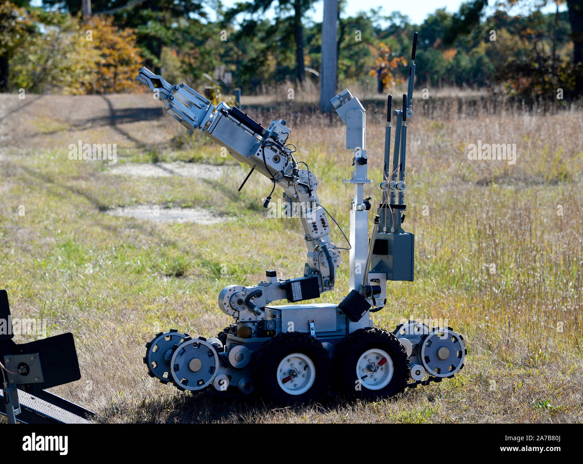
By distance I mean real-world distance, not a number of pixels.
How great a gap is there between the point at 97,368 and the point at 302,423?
2.03 m

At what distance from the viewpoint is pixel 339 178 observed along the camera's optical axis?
466 inches

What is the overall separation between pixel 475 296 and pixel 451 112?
29.3 ft

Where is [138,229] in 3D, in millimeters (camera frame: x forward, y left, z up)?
(9633, 2438, 36)

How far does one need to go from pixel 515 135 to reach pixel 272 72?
3140 centimetres

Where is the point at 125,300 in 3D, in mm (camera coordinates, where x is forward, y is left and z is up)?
(6586, 1813, -744)

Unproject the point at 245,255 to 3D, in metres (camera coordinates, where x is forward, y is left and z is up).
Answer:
(8.40, 0.63, -0.32)

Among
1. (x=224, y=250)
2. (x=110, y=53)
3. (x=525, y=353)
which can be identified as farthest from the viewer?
(x=110, y=53)

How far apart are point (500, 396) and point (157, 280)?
4.31 metres

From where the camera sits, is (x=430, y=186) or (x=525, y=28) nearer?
(x=430, y=186)

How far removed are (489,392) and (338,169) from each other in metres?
8.26

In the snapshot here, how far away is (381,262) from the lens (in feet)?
14.4

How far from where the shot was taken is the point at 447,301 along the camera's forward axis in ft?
20.9

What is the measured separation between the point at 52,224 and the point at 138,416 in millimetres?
6464

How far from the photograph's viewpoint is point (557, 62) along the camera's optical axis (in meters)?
22.4

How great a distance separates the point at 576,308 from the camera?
5.88m

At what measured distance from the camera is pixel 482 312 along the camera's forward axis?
607 centimetres

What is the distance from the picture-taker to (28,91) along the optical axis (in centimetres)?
2720

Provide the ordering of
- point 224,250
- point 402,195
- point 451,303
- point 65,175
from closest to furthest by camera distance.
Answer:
point 402,195 < point 451,303 < point 224,250 < point 65,175

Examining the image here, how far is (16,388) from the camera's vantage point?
129 inches

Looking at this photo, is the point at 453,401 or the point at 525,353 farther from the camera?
the point at 525,353

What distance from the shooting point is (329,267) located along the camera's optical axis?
14.4ft

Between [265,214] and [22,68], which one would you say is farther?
[22,68]
